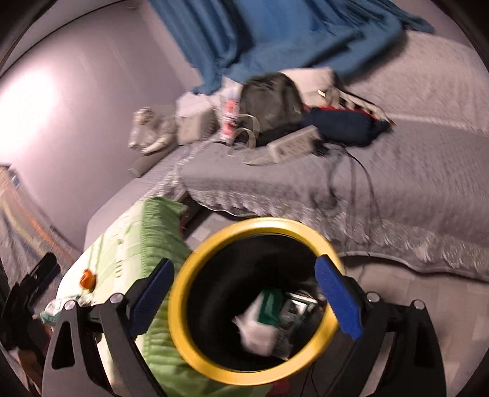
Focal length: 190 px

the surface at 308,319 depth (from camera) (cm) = 32
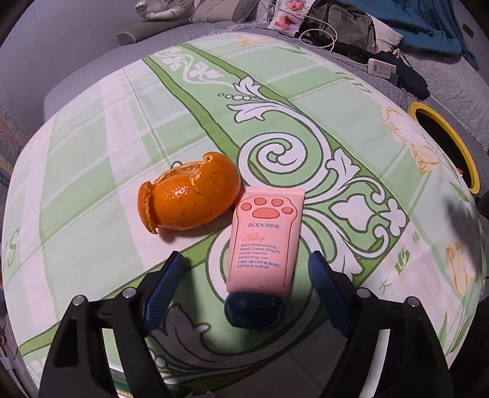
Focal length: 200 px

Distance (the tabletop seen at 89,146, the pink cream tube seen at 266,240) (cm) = 23
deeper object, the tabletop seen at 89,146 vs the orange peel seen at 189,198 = tabletop
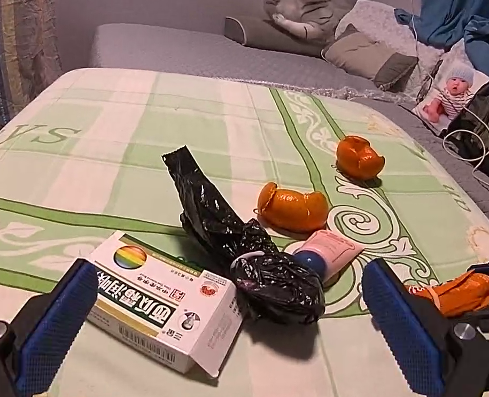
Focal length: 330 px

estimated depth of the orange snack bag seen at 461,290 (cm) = 23
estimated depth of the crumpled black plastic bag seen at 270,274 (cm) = 21
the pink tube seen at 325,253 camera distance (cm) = 26
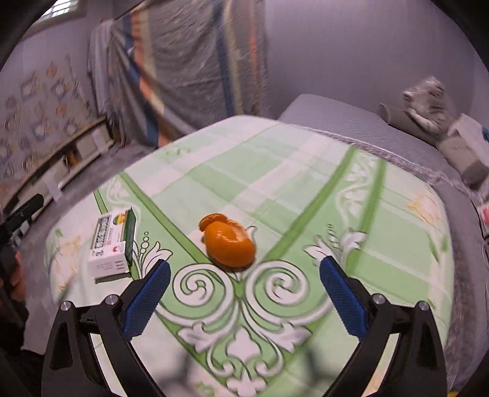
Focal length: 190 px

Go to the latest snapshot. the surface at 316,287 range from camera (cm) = 18
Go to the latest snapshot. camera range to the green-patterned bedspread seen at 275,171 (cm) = 34
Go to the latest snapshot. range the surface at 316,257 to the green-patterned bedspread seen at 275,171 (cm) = 18
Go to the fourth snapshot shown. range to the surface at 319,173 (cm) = 33
